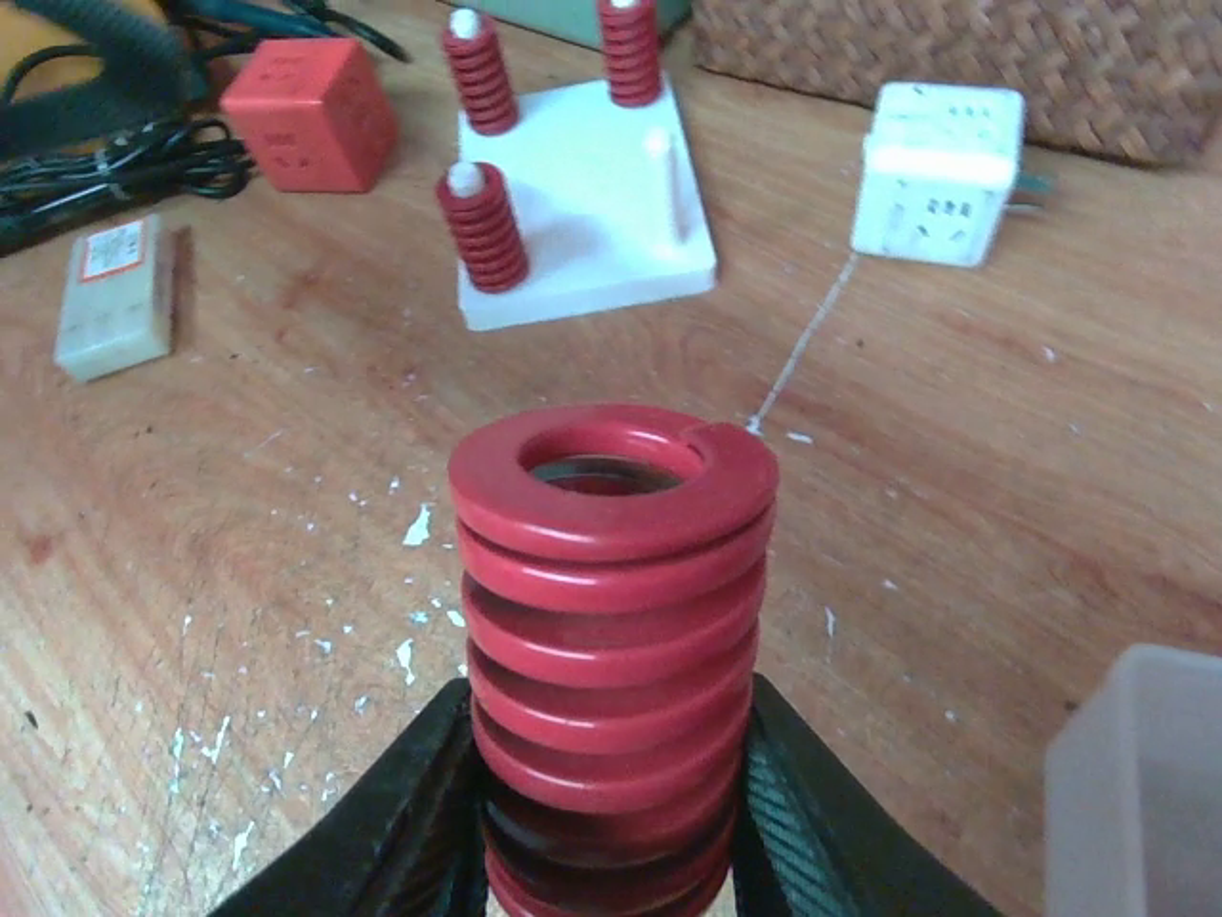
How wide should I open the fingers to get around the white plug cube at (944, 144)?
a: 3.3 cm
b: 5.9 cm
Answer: b
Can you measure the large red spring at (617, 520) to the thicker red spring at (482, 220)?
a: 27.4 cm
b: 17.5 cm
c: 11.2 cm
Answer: a
